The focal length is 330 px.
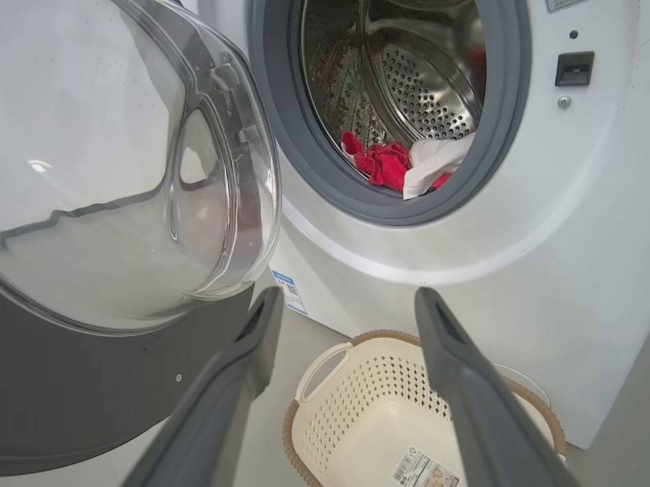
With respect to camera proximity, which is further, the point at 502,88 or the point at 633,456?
the point at 633,456

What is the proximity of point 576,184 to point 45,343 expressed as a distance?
0.397 metres

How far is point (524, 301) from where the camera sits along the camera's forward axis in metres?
0.341

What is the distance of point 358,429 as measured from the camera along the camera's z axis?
519mm

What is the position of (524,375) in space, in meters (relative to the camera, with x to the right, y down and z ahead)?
(0.249, 0.166, 0.400)

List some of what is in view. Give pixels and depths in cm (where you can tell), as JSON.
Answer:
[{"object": "washer", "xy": [582, 270], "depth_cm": 28.1}, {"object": "basket", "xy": [338, 412], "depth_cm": 49.6}, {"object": "blue sticker", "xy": [288, 293]}]

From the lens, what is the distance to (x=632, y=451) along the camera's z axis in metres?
0.404

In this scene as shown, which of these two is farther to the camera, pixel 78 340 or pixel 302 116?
pixel 302 116

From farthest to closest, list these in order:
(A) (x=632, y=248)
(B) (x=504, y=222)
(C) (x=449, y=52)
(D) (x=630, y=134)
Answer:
(C) (x=449, y=52)
(B) (x=504, y=222)
(A) (x=632, y=248)
(D) (x=630, y=134)

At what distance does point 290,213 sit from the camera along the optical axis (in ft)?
1.818

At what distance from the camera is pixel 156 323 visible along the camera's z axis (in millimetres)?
276

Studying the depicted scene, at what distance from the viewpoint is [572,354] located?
1.107 feet

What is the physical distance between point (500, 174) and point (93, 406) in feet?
1.261

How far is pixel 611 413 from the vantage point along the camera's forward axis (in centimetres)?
34.5

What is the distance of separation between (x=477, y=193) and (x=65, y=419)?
15.28 inches

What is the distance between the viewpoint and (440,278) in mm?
411

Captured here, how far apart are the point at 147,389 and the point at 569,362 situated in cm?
42.0

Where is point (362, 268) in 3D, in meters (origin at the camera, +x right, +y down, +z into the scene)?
(0.057, 0.040, 0.502)
